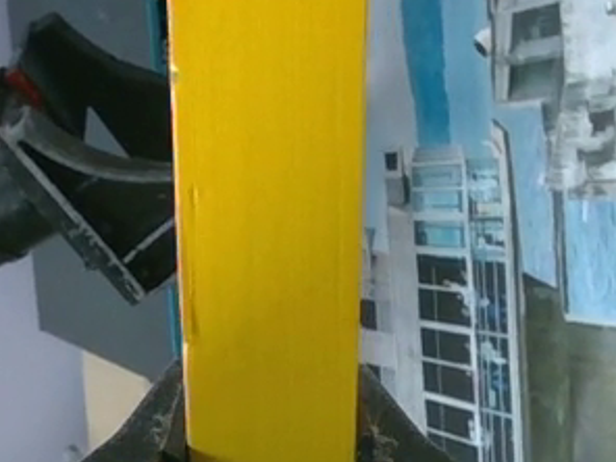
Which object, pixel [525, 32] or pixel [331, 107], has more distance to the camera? Pixel [525, 32] is farther.
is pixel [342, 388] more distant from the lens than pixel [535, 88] No
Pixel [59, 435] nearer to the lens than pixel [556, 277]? No
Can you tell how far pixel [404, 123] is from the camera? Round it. 44 centimeters, roughly.
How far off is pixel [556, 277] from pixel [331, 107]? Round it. ~29 centimeters
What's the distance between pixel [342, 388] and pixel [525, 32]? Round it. approx 30 centimeters
